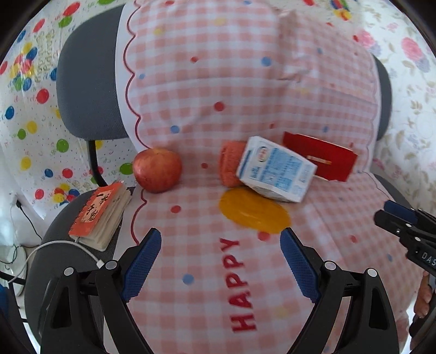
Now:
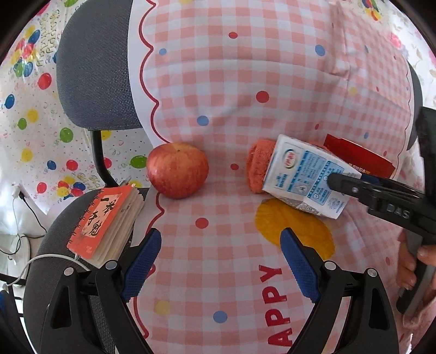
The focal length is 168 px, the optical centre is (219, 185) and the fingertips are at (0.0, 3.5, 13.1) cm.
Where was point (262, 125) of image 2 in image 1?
[222, 129]
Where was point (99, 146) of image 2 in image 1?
[94, 153]
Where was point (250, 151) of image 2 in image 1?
[221, 151]
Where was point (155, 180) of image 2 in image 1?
[139, 177]
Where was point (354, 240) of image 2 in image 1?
[313, 219]
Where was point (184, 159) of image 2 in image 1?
[161, 158]
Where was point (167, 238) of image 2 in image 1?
[149, 221]
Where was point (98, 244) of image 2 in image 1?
[95, 224]
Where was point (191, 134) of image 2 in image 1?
[167, 140]
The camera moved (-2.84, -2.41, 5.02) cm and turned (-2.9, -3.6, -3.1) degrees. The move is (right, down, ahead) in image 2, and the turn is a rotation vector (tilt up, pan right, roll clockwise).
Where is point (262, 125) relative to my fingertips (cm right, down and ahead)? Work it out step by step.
In image 1: (222, 129)
Lens distortion: too large to triangulate
Depth by eye ≈ 19.5 cm
Right of the camera ≈ 5.4 cm
Down from the camera ≈ -7.5 cm
Offset = (right, down, depth) − fingertips = (5.4, -7.5, 19.5) − (0.0, 3.5, 13.1) = (5.4, -11.0, 6.4) cm
Is that point where the fingertips would close? no
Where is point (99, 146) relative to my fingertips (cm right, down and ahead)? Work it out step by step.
In image 1: (94, 153)
Lens distortion: too large to triangulate
Depth by eye ≈ 21.9 cm
Right of the camera ≈ -19.6 cm
Down from the camera ≈ -6.5 cm
Offset = (right, down, depth) − fingertips = (-19.6, -6.5, 21.9) − (0.0, 3.5, 13.1) = (-19.6, -10.0, 8.8) cm
Is that point where the fingertips would close? no
